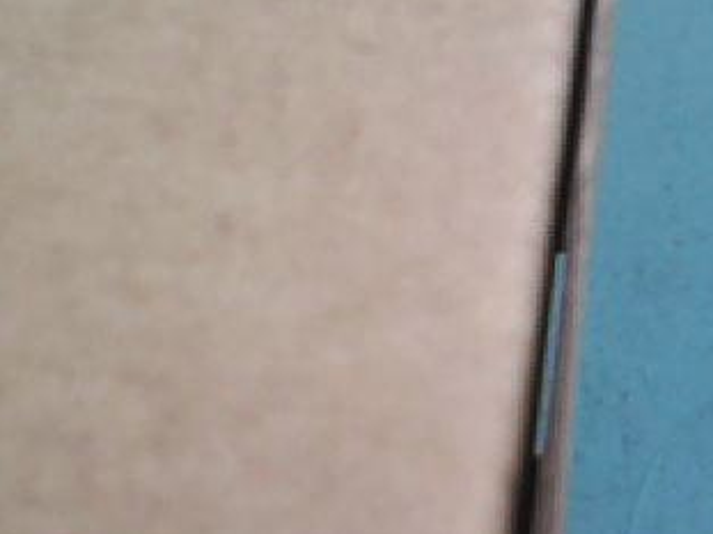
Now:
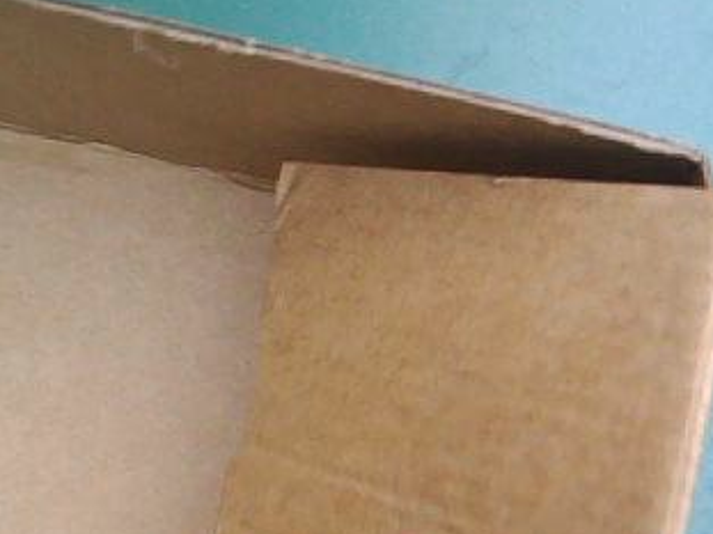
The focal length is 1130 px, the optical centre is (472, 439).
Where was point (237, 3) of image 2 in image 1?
out of view
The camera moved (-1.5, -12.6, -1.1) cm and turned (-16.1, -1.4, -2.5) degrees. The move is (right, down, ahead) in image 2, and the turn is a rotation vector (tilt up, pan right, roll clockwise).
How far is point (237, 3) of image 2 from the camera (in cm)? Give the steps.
Match in image 1: out of view, so can't triangulate
Depth ≈ 29.6 cm
